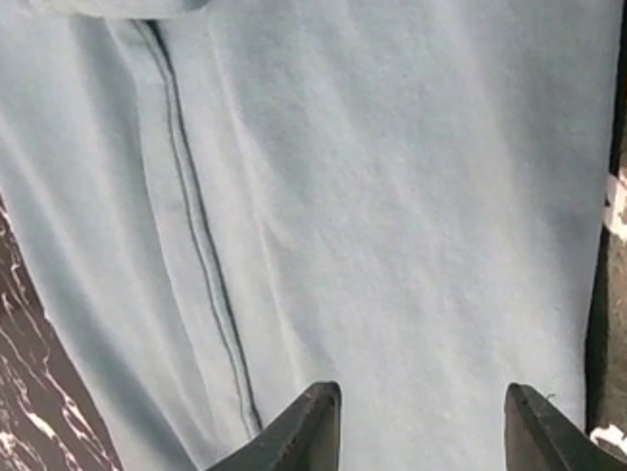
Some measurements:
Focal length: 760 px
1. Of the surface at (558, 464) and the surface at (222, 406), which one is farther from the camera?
surface at (222, 406)
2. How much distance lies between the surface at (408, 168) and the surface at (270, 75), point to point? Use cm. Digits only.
4.6
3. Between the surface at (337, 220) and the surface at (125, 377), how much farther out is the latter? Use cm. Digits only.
12.6
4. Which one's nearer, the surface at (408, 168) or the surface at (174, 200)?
surface at (408, 168)
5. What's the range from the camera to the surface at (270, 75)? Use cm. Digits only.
21.0
